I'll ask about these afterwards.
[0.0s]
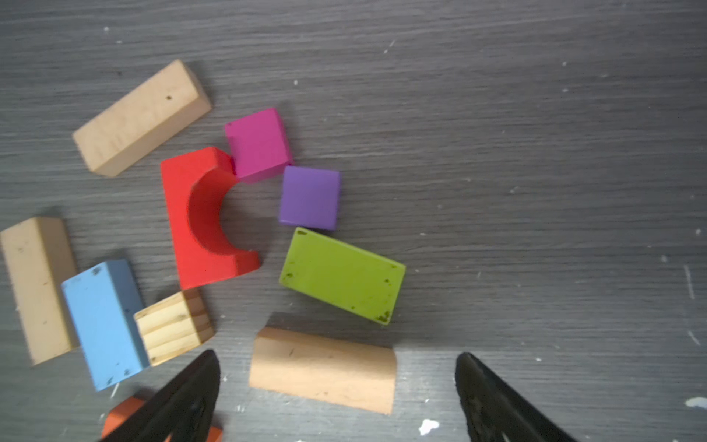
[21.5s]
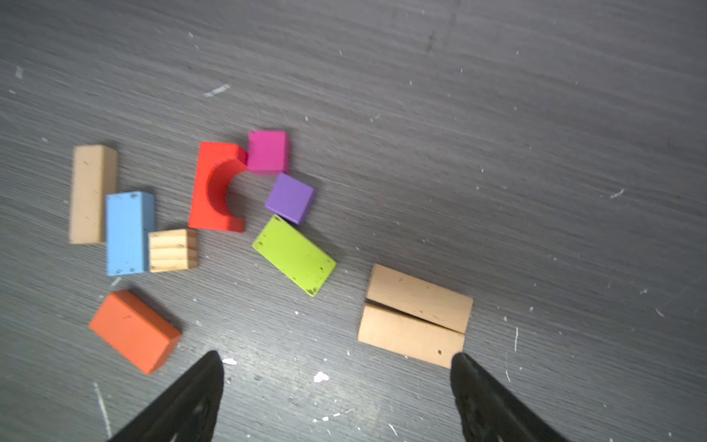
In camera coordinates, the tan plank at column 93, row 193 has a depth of 19.9 cm.
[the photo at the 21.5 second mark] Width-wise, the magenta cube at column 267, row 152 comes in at 3.2 cm.
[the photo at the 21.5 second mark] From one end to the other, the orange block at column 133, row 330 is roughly 6.3 cm.
